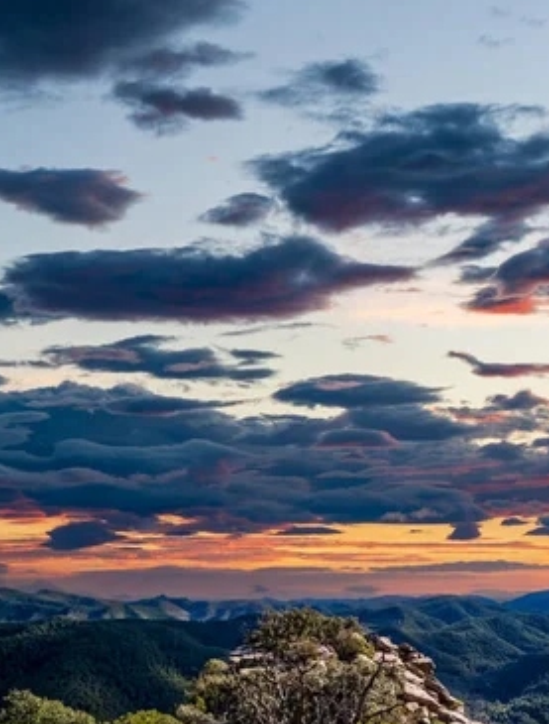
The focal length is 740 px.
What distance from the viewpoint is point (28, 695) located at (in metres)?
53.0

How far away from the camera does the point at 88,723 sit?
50.8 m

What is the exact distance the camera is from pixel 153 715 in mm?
69128

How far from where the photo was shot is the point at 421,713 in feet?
243

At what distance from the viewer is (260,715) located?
3757cm

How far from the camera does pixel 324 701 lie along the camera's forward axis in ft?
132

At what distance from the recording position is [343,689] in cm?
4485

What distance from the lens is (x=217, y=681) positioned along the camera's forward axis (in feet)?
252

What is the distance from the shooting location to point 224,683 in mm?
72691
